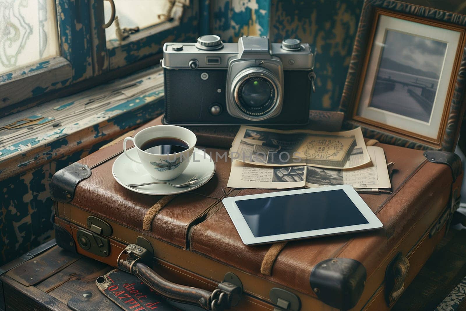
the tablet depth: 97.6 cm
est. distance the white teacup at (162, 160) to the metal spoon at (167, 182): 4.1 cm
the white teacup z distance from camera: 100.5 cm
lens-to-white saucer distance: 105.3 cm
